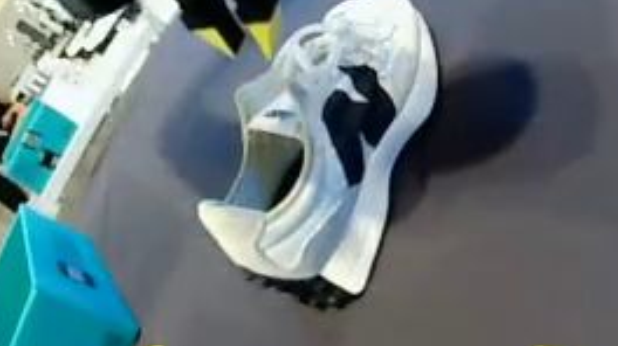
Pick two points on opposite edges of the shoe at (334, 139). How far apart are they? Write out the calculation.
Actual span ≈ 12.9 cm
Edges: (237, 103), (395, 162)
Apparent span = √((395 - 237)² + (162 - 103)²) = 169 px
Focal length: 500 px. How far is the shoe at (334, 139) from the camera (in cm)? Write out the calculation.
Distance = focal length · actual span / apparent span = 500 · 12.9 / 169 = 38.2 cm
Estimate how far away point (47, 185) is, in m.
1.42
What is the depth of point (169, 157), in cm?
70.8
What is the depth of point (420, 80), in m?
0.40
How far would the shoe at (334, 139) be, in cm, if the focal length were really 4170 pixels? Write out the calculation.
Distance = focal length · actual span / apparent span = 4170 · 12.9 / 169 = 318.3 cm
